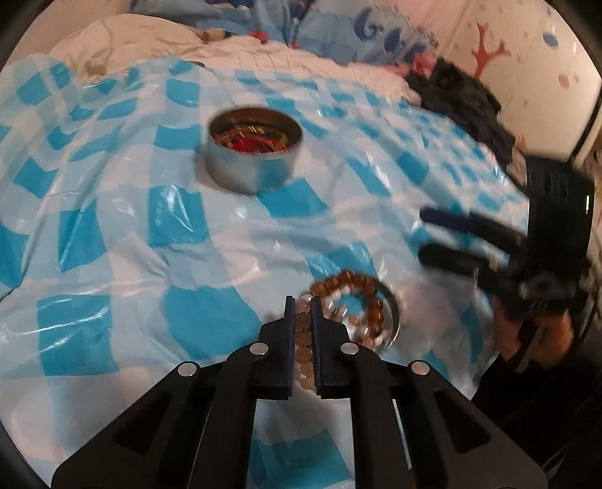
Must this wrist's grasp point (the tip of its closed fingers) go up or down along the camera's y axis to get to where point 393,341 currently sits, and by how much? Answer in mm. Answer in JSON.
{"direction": "down", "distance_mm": 33}

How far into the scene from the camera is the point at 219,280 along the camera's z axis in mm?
149

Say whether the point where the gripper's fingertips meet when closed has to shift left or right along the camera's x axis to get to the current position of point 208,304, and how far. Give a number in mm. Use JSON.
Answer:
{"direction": "left", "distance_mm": 55}

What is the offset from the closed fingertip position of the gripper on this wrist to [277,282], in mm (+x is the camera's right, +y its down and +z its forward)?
(-14, -8, 29)

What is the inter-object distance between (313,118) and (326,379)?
39.9 centimetres

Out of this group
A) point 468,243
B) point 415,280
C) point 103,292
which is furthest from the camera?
point 468,243

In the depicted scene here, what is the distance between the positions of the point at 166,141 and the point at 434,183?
33.8 cm

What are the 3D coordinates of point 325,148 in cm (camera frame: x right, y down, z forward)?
(3.3, -11.9, 27.1)

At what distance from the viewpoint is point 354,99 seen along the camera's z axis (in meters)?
0.498

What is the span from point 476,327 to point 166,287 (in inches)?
10.82

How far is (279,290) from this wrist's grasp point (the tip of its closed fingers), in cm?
2.8

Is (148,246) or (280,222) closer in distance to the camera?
(148,246)

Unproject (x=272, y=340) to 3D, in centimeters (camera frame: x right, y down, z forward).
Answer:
(-1.1, 3.9, 8.8)

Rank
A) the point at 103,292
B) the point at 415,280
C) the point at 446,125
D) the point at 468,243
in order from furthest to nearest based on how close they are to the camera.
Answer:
1. the point at 446,125
2. the point at 468,243
3. the point at 415,280
4. the point at 103,292

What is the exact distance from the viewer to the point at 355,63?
85.3cm

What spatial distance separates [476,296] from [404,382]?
0.685 feet

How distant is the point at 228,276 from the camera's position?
153 millimetres

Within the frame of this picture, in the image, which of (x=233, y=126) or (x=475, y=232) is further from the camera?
(x=233, y=126)

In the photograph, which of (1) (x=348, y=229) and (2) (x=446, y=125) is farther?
(2) (x=446, y=125)

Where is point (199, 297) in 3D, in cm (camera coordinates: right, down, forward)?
(-6.2, 3.3, 13.3)

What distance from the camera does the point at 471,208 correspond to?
0.321 meters

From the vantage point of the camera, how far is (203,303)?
0.427 ft

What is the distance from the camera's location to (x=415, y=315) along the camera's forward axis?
0.163 m

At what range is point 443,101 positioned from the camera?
27.48 inches

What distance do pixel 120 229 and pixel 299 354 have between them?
163 mm

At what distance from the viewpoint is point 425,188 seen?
0.282 meters
